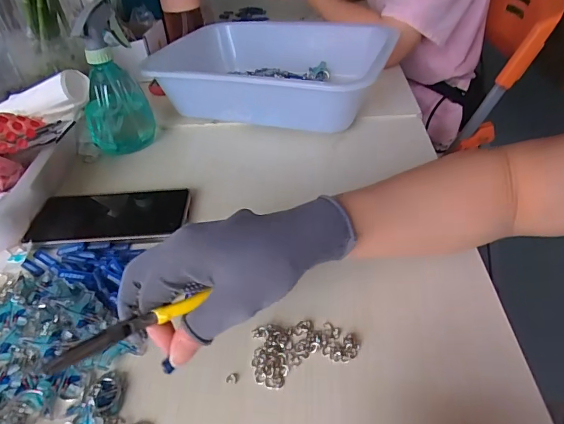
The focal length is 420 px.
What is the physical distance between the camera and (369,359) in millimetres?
302

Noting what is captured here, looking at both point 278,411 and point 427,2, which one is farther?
point 427,2

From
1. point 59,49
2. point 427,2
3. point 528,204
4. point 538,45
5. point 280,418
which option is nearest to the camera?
point 280,418

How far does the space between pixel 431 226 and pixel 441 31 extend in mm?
559

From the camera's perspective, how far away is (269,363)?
30.3cm

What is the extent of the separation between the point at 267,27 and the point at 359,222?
0.506 meters

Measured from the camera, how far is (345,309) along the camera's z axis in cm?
33.2

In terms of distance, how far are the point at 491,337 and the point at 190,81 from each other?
1.437ft

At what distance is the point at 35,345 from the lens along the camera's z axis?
323mm

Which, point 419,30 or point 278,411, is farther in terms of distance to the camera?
point 419,30

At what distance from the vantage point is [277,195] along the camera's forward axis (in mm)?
514

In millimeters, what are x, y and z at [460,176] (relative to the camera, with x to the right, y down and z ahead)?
(136, -27, 319)

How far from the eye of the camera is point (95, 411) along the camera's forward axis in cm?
27.7

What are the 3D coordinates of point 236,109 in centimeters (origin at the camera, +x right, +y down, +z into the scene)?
(-6.2, -13.9, 55.6)

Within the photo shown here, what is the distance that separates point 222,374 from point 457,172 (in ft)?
0.754

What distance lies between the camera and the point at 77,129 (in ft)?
1.821

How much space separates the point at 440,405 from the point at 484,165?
0.175 meters

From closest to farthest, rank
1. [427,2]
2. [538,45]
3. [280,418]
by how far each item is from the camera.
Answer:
[280,418] → [427,2] → [538,45]

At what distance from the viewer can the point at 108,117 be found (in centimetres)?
52.2

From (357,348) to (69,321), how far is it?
0.222 metres

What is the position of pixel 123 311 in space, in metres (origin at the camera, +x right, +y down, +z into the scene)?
(-0.100, 0.063, 0.264)

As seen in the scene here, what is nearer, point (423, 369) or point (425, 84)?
point (423, 369)

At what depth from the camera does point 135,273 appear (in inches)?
10.50
